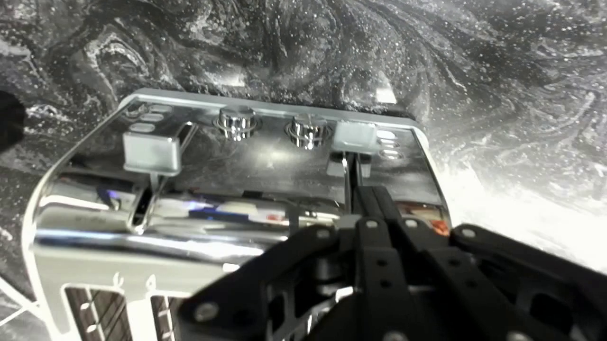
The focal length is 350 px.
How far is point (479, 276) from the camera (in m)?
0.09
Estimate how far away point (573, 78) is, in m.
0.30
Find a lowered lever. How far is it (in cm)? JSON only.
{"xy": [355, 136], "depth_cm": 27.2}
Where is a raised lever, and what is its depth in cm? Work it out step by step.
Pixel: (151, 152)
Edges: (123, 150), (180, 158)
Apparent size = sqrt((180 - 123)**2 + (158 - 150)**2) = 58 px
Actual size ~ 3.1 cm
Distance = focal length * actual size / apparent size = 350 * 3.1 / 58 = 18.7 cm
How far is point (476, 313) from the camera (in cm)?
7.7
